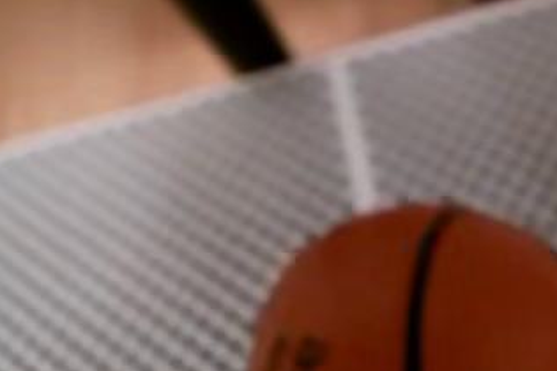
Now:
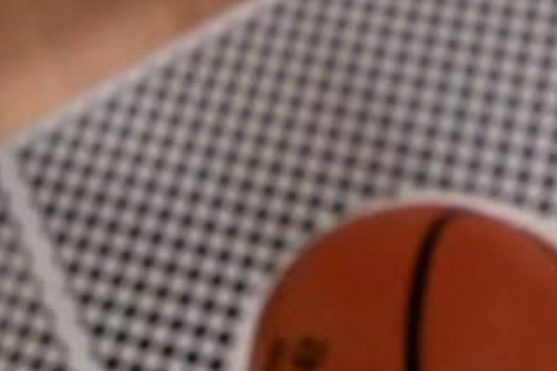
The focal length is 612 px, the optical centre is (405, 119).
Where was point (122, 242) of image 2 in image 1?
[421, 151]
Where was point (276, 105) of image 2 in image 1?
out of view
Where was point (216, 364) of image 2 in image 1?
hidden
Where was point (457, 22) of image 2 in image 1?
out of view
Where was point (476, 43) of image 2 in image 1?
out of view
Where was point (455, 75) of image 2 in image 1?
out of view
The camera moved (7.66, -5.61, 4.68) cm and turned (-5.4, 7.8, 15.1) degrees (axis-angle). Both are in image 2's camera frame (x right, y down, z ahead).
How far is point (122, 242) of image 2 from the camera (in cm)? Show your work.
Same point in image 1: (421, 151)
Lens distortion: small
With the camera's turn undone = (421, 151) rotated by (5.4, -7.8, -15.1) degrees = (339, 100)
Parallax in x = 339 - 122 = 217 px
Pixels from centre = 339 - 405 = -66 px
Depth = (focal length * move right - pixels from centre * move ahead) / parallax = (612 * 7.66 - (-66) * 4.68) / 217 = (4687.92 - (-308.88)) / 217 = 4996.8 / 217 = 23.0 cm
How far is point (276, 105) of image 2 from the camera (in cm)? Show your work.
Same point in image 1: out of view, so can't triangulate
Depth ~ 24.3 cm
